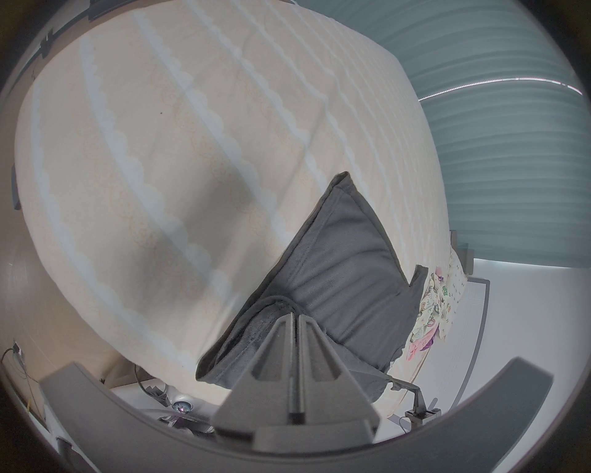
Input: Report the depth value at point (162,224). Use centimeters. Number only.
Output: 9.7
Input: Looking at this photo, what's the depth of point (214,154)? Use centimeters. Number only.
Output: 11.6
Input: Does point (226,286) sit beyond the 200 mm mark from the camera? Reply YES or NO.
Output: NO.
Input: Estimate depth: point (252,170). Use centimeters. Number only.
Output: 13.5
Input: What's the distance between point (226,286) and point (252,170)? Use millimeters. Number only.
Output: 104
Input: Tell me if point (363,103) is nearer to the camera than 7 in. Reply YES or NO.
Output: NO.
